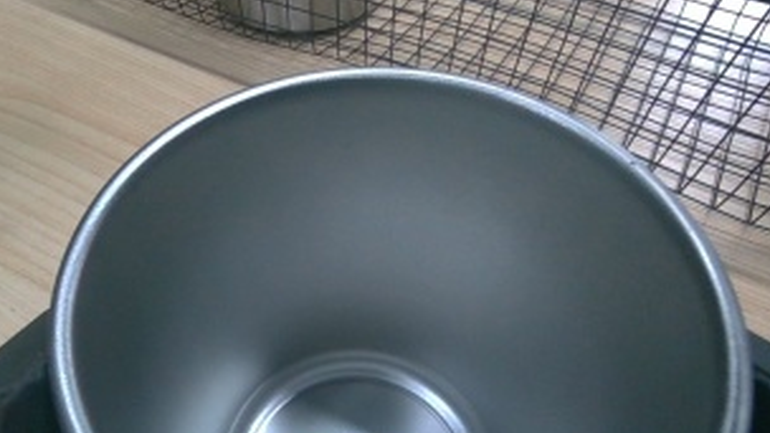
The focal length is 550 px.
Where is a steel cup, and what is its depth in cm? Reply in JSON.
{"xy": [396, 348], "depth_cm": 11.9}
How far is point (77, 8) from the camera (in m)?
0.31
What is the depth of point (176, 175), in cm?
8.3
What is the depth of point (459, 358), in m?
0.11
